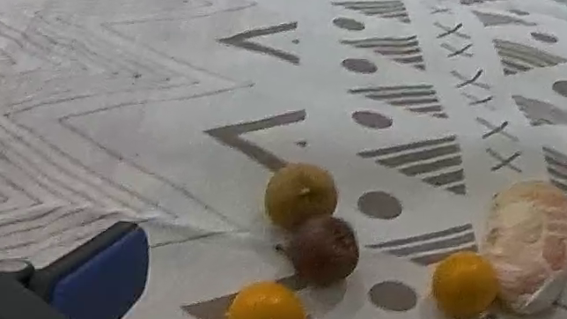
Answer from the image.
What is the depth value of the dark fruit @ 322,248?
9 in.

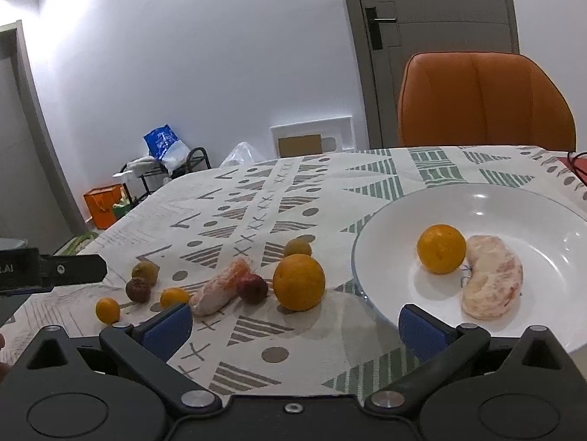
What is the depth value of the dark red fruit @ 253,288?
10 in.

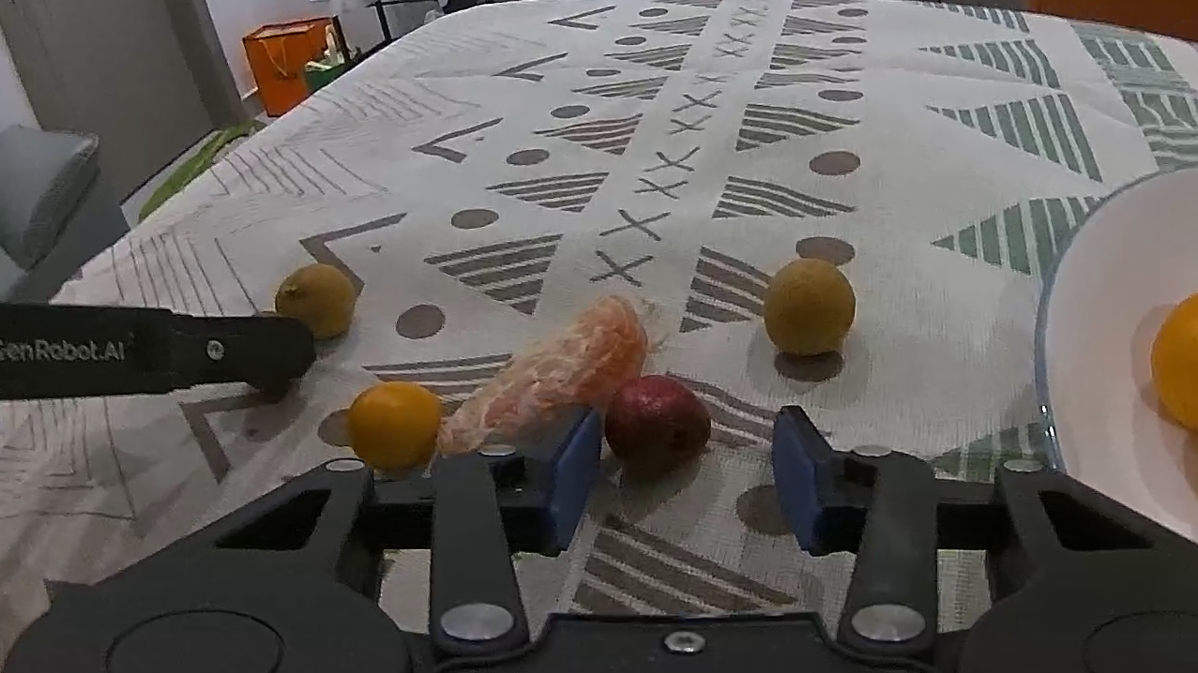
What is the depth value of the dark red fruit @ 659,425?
6 in.

